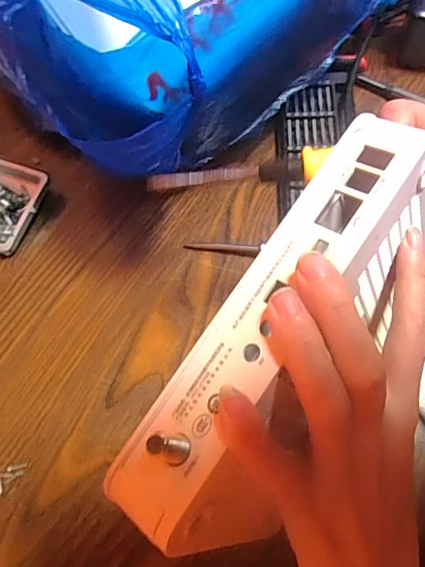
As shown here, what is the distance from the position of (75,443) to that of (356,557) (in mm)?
192

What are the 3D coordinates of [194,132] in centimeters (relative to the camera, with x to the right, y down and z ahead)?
(-0.7, -10.3, 31.7)

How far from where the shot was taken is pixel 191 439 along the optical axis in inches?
5.85

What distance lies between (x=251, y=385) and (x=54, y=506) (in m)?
0.200

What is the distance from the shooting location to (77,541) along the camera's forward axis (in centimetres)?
27.3

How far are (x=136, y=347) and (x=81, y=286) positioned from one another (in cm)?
6.5

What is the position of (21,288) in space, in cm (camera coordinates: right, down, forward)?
(-13.2, 0.5, 35.0)

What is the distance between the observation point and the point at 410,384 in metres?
0.170

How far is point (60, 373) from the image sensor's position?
0.319 meters

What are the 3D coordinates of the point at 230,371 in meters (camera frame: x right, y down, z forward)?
(0.009, 0.031, 0.153)

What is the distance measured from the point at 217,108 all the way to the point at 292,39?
0.238ft

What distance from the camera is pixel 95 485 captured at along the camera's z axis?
284 mm

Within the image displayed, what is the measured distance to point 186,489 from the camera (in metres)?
0.142

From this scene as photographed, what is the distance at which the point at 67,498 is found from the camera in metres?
0.284

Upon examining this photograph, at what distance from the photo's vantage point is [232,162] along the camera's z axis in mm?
370

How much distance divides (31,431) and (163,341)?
0.099 m

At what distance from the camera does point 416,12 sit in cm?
34.8
